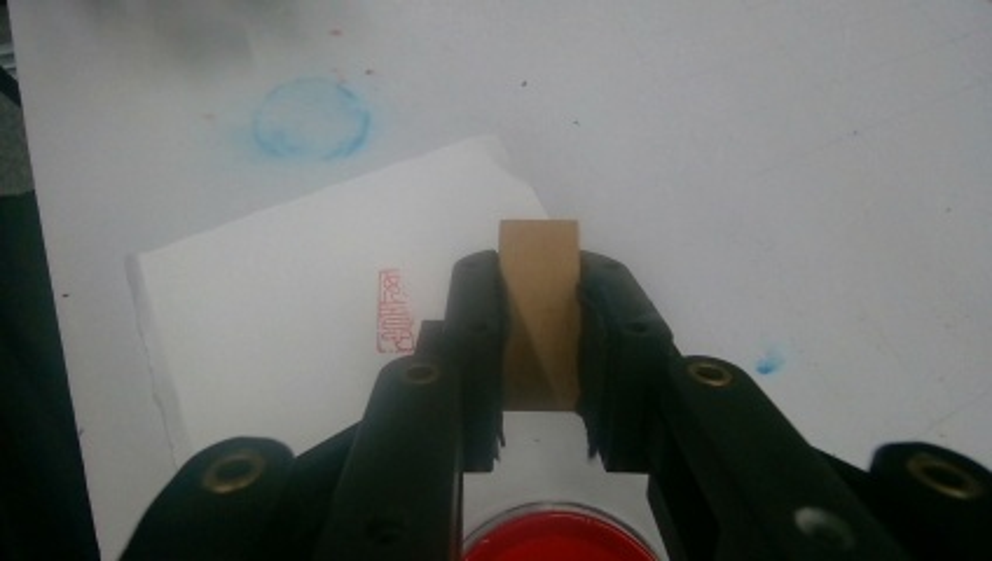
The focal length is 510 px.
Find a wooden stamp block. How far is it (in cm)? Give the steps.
Location: (539, 307)
Edge pixels: (538, 220), (543, 409)
Span in the image = sqrt((543 - 538)**2 + (409 - 220)**2) = 189 px
Physical span ~ 3.6 cm
Distance from the camera = focal length * physical span / span in the image = 510 * 3.6 / 189 = 9.7 cm
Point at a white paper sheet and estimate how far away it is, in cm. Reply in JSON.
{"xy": [267, 316], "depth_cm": 18.0}
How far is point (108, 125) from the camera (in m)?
0.205
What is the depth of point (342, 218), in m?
0.198
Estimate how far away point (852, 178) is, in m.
0.233
